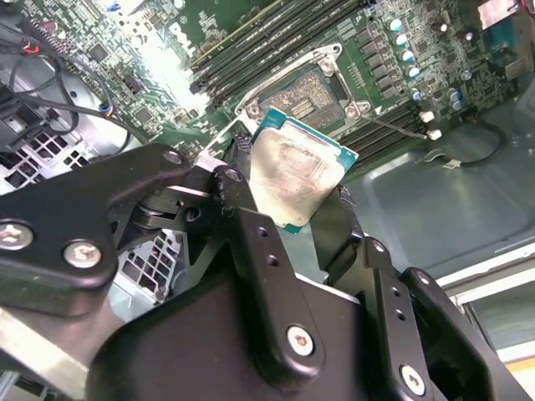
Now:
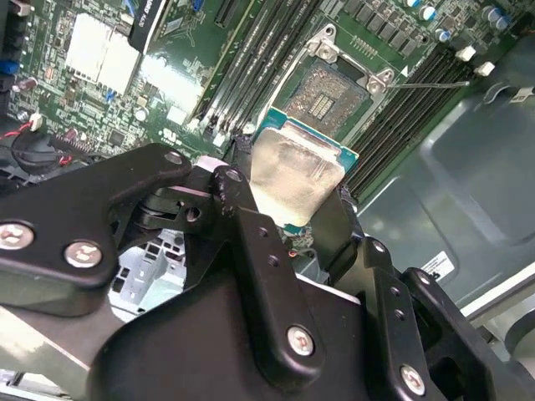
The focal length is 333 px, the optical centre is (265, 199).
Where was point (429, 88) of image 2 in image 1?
[392, 130]
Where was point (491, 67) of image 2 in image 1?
[439, 135]
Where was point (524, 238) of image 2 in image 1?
[422, 268]
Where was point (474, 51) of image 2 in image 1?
[433, 117]
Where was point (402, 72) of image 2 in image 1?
[376, 109]
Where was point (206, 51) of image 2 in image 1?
[225, 12]
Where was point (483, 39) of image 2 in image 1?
[440, 112]
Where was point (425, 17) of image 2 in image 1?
[410, 74]
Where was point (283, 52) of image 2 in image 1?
[292, 48]
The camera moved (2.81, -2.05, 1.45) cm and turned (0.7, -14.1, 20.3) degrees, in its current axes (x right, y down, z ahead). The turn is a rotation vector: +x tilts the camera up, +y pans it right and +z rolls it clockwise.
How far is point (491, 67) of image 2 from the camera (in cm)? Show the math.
In image 1: (439, 135)
Lens distortion: small
With the camera's turn undone = (439, 135) rotated by (-0.7, 14.1, -20.3) degrees = (517, 47)
Disparity in x = 517 - 491 = 26 px
Pixels from centre = 517 - 265 = 252 px
Depth = (focal length * move right - pixels from centre * move ahead) / disparity = (333 * 2.81 - 252 * 1.45) / 26 = (935.73 - 365.4) / 26 = 570.33 / 26 = 21.9 cm
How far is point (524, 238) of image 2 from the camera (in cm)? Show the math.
In image 1: (422, 268)
Lens distortion: small
With the camera's turn undone = (422, 268) rotated by (-0.7, 14.1, -20.3) degrees = (556, 199)
Disparity in y = 199 - 238 = -39 px
Pixels from centre = 199 - 199 = 0 px
Depth = (focal length * move down - pixels from centre * move ahead) / disparity = (333 * (-2.05) - 0 * 1.45) / (-39) = (-682.65 - 0) / (-39) = -682.65 / (-39) = 17.5 cm
